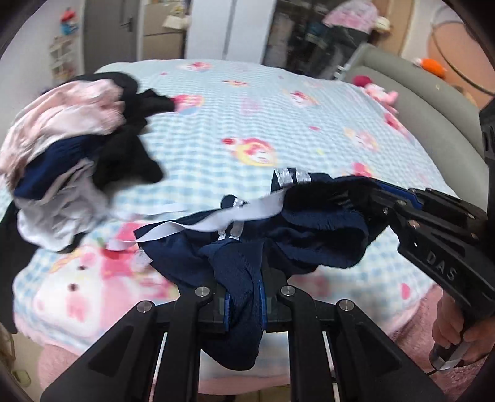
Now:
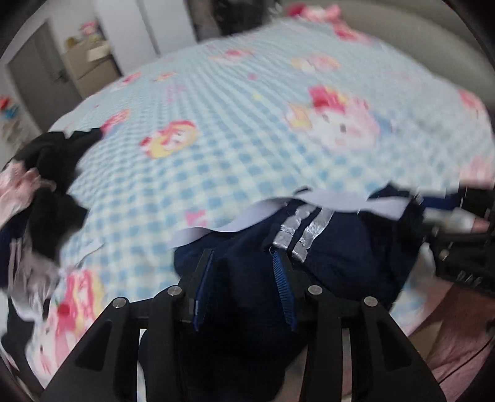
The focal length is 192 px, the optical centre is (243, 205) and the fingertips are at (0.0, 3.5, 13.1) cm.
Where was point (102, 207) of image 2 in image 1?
[190, 178]
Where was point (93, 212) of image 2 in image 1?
[178, 178]
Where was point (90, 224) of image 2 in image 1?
[172, 187]
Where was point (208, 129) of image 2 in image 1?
[286, 160]
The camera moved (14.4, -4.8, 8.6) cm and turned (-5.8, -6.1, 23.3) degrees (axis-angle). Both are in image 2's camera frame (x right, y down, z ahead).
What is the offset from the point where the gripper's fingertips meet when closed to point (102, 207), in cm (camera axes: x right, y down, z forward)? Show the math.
In image 1: (190, 178)
Lens distortion: too large to triangulate
Estimated depth ≈ 24.2 cm
Right of the camera ≈ -22.1 cm
Down from the camera ≈ 0.3 cm
From the fingertips = (right, down, depth) − fingertips = (-22.1, 0.3, 24.2) − (0.0, 3.5, 13.1) = (-22.1, -3.2, 11.1) cm
Would closing now pinch that exact spot? no
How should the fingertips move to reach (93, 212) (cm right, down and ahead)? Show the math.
In image 1: (178, 178)
Lens distortion: too large to triangulate
Estimated depth ≈ 23.7 cm
Right of the camera ≈ -23.8 cm
Down from the camera ≈ 1.2 cm
From the fingertips = (right, down, depth) − fingertips = (-23.8, 1.2, 23.7) − (0.0, 3.5, 13.1) = (-23.8, -2.3, 10.6) cm
Would closing now pinch that exact spot? no
